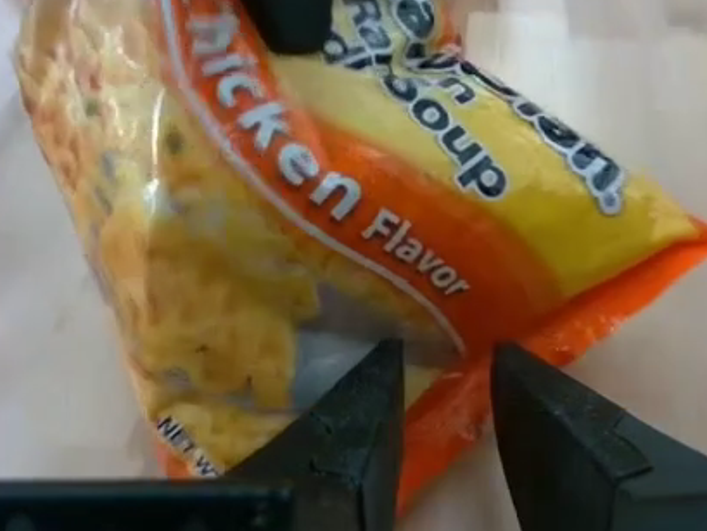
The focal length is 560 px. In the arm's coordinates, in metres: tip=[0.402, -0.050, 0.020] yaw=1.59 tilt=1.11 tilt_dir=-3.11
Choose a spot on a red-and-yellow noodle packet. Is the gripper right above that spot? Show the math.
Red-and-yellow noodle packet: at (332, 199)
Going straight down, the gripper lands at: (448, 364)
Error right in the image ~ -0.020 m
Error up in the image ~ 0.005 m
Image right, in the arm's axes = (cos(yaw), sin(yaw)) = (cos(1.59), sin(1.59)) = (-0.019, 1.000)
Image up, in the arm's axes = (-sin(yaw), cos(yaw)) = (-1.000, -0.019)
Move = error right * image right + error up * image up = -0.020 * (-0.019, 1.000) + 0.005 * (-1.000, -0.019) = (-0.005, -0.020) m
New position = tip + move = (0.402, -0.050) + (-0.005, -0.020) = (0.397, -0.070) m
Length of the move = sqrt((-0.005)**2 + (-0.020)**2) = 0.021 m
Lined up (within 0.02 m)? 0.021 >= 0.02, so no
